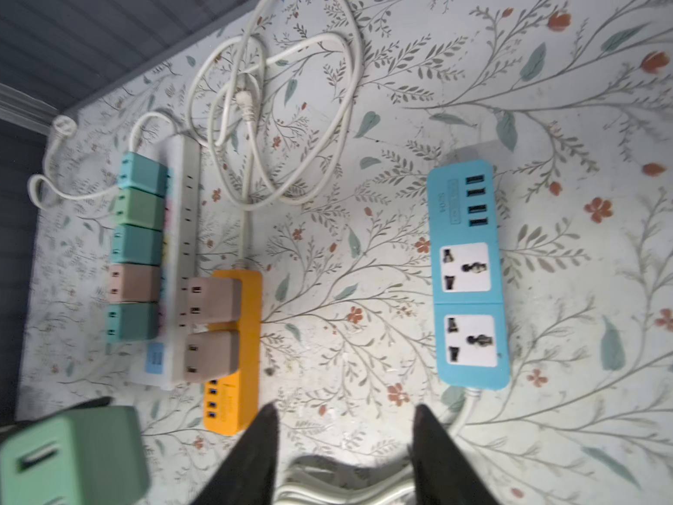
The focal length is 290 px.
Would sliding the blue power strip @ 467,274 leftward in the image start closing the horizontal gap to the white power strip @ 186,216?
=> yes
Would 'it's to the left of the white power strip @ 186,216' be a correct hint for locating the blue power strip @ 467,274 in this photo?
=> no
If the camera's far clipping plane were pulled steadily inward, which of the white power strip @ 186,216 or the blue power strip @ 467,274 would get clipped first?
=> the white power strip
